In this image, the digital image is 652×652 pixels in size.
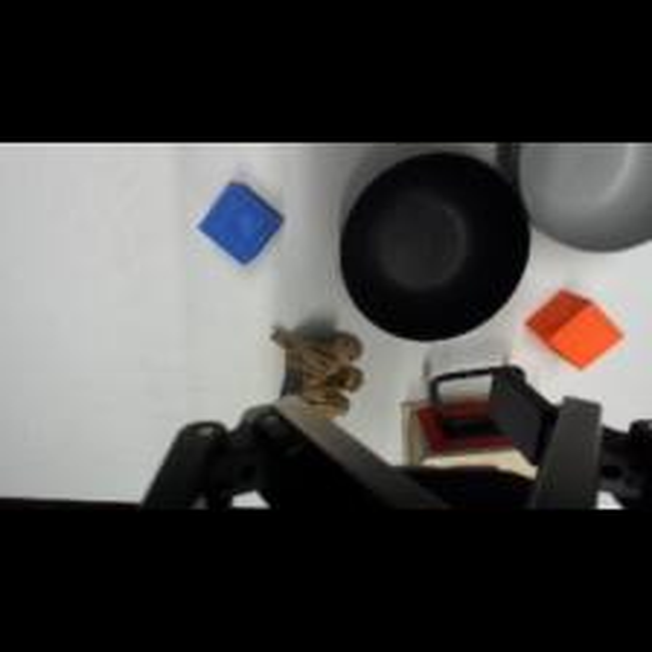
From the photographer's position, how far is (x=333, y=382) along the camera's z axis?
1.353 feet

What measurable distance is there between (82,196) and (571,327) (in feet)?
1.746

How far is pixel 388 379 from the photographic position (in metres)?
0.443

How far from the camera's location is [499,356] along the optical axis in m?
0.430

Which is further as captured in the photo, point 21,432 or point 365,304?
point 21,432

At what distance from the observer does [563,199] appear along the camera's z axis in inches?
14.57

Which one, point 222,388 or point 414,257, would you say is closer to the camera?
point 414,257

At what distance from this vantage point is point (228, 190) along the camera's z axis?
326mm

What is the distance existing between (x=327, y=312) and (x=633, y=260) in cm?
34.4

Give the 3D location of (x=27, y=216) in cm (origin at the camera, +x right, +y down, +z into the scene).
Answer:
(-32.7, -12.4, 38.4)

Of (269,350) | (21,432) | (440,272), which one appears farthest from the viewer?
(21,432)

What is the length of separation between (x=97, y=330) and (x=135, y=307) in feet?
0.194

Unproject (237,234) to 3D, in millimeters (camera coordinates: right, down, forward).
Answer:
(-87, -93, 341)

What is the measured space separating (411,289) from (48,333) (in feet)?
1.442

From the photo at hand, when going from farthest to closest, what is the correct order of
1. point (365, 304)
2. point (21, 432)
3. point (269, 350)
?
point (21, 432)
point (269, 350)
point (365, 304)

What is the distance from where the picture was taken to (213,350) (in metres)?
0.433

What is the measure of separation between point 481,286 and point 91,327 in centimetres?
45.2

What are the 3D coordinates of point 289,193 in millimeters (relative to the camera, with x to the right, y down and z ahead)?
(-40, -146, 373)

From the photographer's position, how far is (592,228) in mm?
366

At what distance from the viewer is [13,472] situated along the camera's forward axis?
19.57 inches

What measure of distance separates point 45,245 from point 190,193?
7.06 inches

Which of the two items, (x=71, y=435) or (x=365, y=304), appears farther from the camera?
(x=71, y=435)

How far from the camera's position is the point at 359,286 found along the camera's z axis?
1.194ft
